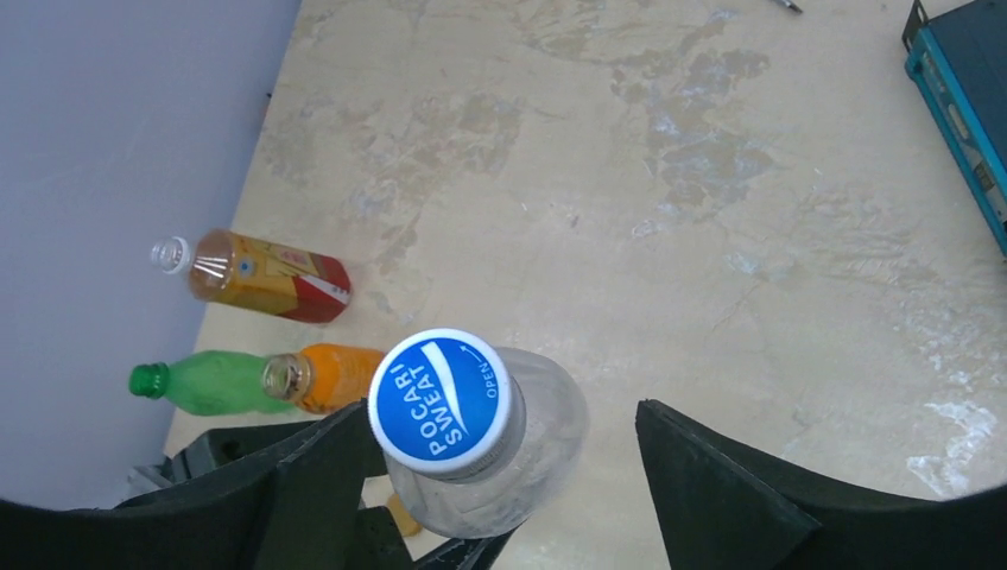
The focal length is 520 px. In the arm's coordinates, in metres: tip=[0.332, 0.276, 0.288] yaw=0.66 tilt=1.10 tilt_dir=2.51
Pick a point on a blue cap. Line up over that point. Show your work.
Blue cap: at (439, 400)
Spot straight below the gripper: (504, 418)
Error right in the picture ≈ 0.011 m, after correcting for the viewing angle (in raw pixels, the point is left of the landing spot)
Error up in the picture ≈ 0.001 m
Picture right, in the arm's axes = (cos(yaw), sin(yaw)) = (cos(0.66), sin(0.66)) = (0.790, 0.613)
Picture up, in the arm's axes = (-sin(yaw), cos(yaw)) = (-0.613, 0.790)
Move = error right · picture right + error up · picture up = 0.011 · (0.790, 0.613) + 0.001 · (-0.613, 0.790) = (0.008, 0.008) m
Target = tip + move = (0.332, 0.276) + (0.008, 0.008) = (0.340, 0.284) m
Length of the move = √(0.008² + 0.008²) = 0.011 m
Lined up before the move (within 0.02 m)? 0.011 < 0.02, so yes
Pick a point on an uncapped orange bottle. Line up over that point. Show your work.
Uncapped orange bottle: at (339, 374)
Spot straight below the gripper: (504, 418)
Error right in the picture ≈ -0.265 m
Error up in the picture ≈ 0.053 m
Picture right, in the arm's axes = (cos(yaw), sin(yaw)) = (cos(0.66), sin(0.66)) = (0.790, 0.613)
Picture up, in the arm's axes = (-sin(yaw), cos(yaw)) = (-0.613, 0.790)
Move = error right · picture right + error up · picture up = -0.265 · (0.790, 0.613) + 0.053 · (-0.613, 0.790) = (-0.242, -0.121) m
Target = tip + move = (0.332, 0.276) + (-0.242, -0.121) = (0.090, 0.155) m
Length of the move = √((-0.242)² + (-0.121)²) = 0.271 m
Lined up before the move (within 0.02 m)? 0.271 ≥ 0.02, so no
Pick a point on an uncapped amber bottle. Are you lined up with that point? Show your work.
Uncapped amber bottle: at (267, 276)
Spot straight below the gripper: (504, 418)
Error right in the picture ≈ -0.326 m
Error up in the picture ≈ 0.141 m
Picture right, in the arm's axes = (cos(yaw), sin(yaw)) = (cos(0.66), sin(0.66)) = (0.790, 0.613)
Picture up, in the arm's axes = (-sin(yaw), cos(yaw)) = (-0.613, 0.790)
Move = error right · picture right + error up · picture up = -0.326 · (0.790, 0.613) + 0.141 · (-0.613, 0.790) = (-0.344, -0.088) m
Target = tip + move = (0.332, 0.276) + (-0.344, -0.088) = (-0.012, 0.188) m
Length of the move = √((-0.344)² + (-0.088)²) = 0.355 m
Lined up (within 0.02 m)? 0.355 ≥ 0.02, so no
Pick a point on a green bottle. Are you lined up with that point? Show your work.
Green bottle: at (214, 382)
Spot straight below the gripper: (504, 418)
Error right in the picture ≈ -0.387 m
Error up in the picture ≈ 0.050 m
Picture right, in the arm's axes = (cos(yaw), sin(yaw)) = (cos(0.66), sin(0.66)) = (0.790, 0.613)
Picture up, in the arm's axes = (-sin(yaw), cos(yaw)) = (-0.613, 0.790)
Move = error right · picture right + error up · picture up = -0.387 · (0.790, 0.613) + 0.050 · (-0.613, 0.790) = (-0.336, -0.198) m
Target = tip + move = (0.332, 0.276) + (-0.336, -0.198) = (-0.004, 0.078) m
Length of the move = √((-0.336)² + (-0.198)²) = 0.390 m
Lined up (within 0.02 m)? 0.390 ≥ 0.02, so no
